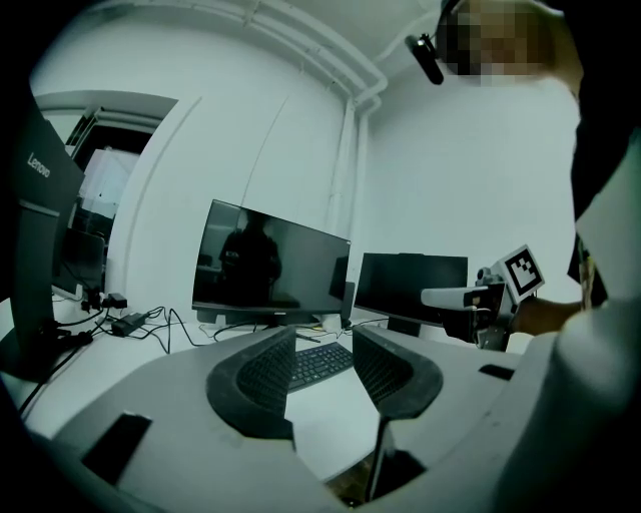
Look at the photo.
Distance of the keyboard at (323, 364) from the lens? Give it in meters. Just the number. 0.39
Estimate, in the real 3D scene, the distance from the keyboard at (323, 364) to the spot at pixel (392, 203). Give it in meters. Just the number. 1.16
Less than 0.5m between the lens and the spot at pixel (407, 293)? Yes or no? no
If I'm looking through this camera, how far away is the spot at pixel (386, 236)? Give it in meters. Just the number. 1.10
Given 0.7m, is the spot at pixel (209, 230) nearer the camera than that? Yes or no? yes
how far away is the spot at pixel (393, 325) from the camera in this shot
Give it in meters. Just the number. 0.73
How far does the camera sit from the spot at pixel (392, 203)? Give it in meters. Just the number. 1.11
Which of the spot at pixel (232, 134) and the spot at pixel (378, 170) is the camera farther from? spot at pixel (378, 170)
